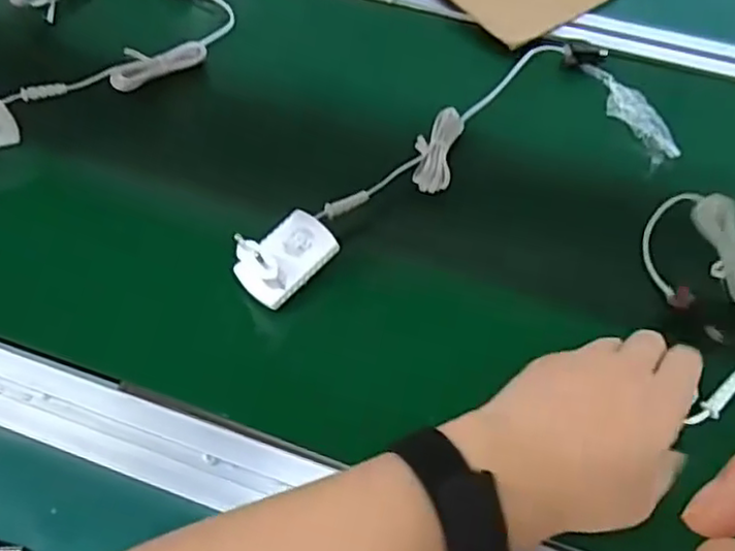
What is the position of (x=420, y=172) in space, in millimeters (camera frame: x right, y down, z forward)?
(37, -71, 471)

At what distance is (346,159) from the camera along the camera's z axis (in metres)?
0.669

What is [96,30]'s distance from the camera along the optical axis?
23.62 inches

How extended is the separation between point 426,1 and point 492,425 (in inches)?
17.33

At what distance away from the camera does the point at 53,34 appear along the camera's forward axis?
594 mm

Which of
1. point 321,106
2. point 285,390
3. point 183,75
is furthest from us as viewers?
point 321,106

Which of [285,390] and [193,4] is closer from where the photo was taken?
[285,390]

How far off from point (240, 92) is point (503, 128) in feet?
0.768

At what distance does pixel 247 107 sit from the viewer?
23.72 inches

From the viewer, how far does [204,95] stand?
57.7cm

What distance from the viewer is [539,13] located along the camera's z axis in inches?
27.54

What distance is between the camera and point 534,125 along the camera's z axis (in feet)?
1.692

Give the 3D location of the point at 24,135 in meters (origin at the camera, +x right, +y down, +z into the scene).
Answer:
(-0.255, -0.104, 0.515)

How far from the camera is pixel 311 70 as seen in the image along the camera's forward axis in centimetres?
63.1

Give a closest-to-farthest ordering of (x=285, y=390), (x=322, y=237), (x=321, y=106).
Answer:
(x=322, y=237) → (x=285, y=390) → (x=321, y=106)

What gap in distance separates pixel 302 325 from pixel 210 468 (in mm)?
131

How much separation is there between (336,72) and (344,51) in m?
0.022

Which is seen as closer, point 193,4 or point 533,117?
point 533,117

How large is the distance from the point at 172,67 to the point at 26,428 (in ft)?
0.985

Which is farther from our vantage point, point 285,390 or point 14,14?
point 14,14

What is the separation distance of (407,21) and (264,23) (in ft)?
0.474

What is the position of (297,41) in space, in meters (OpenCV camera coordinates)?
(-0.063, -0.212, 0.617)

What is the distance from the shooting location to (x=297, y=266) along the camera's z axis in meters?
0.417
